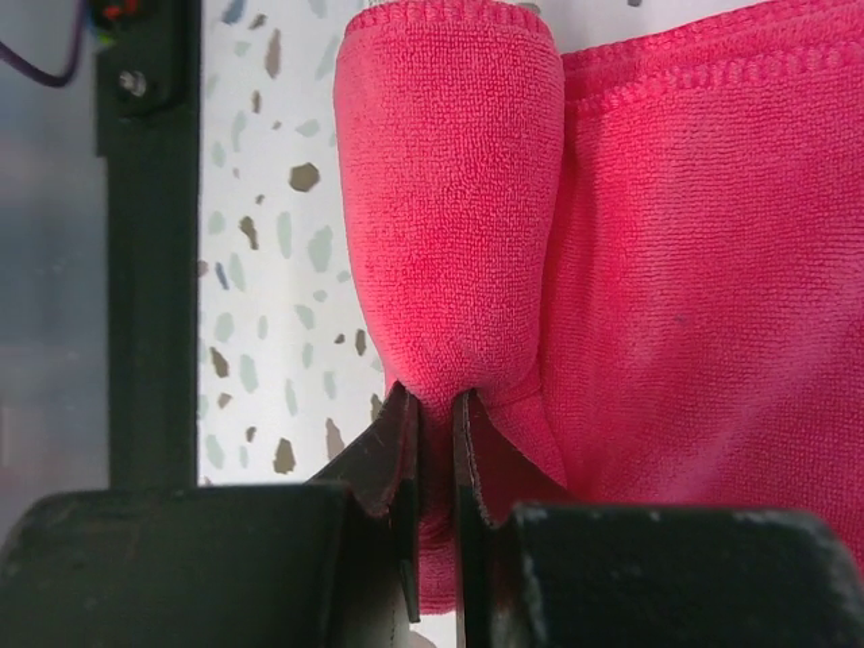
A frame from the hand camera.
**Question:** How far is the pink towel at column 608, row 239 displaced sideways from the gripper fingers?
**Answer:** 4.4 cm to the right

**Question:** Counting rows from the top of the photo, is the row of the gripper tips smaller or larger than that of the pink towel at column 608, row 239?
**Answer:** larger

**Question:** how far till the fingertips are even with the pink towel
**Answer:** 2.3 cm

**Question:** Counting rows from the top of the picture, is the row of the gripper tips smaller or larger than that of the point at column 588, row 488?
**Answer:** smaller

